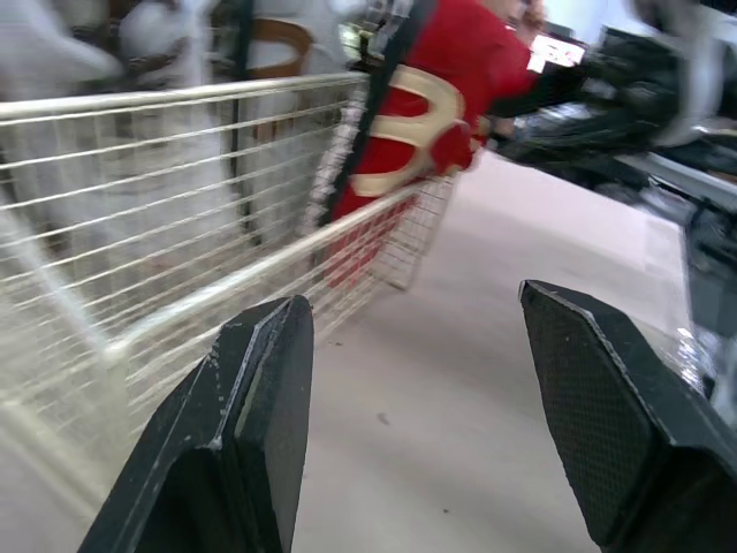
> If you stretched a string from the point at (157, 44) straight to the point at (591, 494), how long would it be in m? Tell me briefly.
Straight line: 0.172 m.
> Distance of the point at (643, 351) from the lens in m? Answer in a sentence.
That's 0.066 m.
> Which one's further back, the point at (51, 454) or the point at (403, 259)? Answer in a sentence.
The farther one is the point at (403, 259).
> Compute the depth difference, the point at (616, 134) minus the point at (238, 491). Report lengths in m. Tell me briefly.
Just about 0.174 m.
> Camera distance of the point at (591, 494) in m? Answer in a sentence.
Its depth is about 0.071 m.
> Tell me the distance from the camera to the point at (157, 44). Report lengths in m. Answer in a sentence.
Its depth is about 0.149 m.
